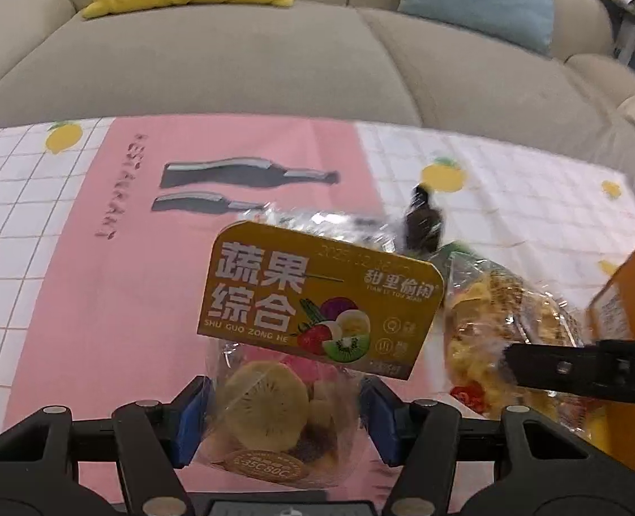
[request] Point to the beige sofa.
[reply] [231, 55]
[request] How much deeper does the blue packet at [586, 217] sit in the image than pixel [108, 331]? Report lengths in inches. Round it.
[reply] This image doesn't seem to have a blue packet in it.
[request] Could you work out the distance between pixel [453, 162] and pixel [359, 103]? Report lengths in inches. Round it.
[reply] The distance is about 6 inches.
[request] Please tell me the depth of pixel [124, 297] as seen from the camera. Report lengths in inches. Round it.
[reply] Roughly 11 inches from the viewpoint.
